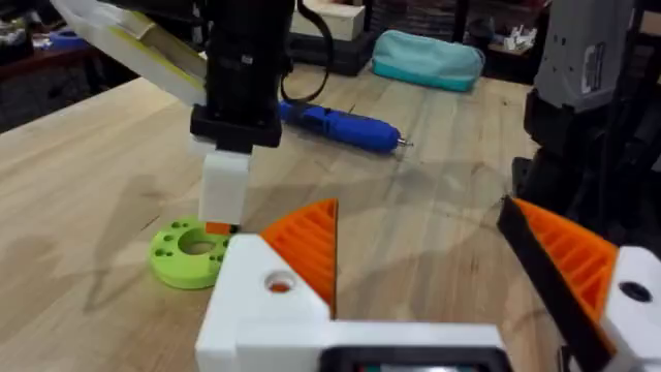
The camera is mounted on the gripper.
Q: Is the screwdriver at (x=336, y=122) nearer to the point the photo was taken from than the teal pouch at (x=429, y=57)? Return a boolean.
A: True
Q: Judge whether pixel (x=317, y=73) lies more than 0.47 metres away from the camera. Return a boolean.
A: True
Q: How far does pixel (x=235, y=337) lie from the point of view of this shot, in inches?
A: 3.5
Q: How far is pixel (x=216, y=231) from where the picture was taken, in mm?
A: 346
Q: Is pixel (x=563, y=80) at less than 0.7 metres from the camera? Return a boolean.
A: True
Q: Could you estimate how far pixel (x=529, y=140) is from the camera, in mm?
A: 624
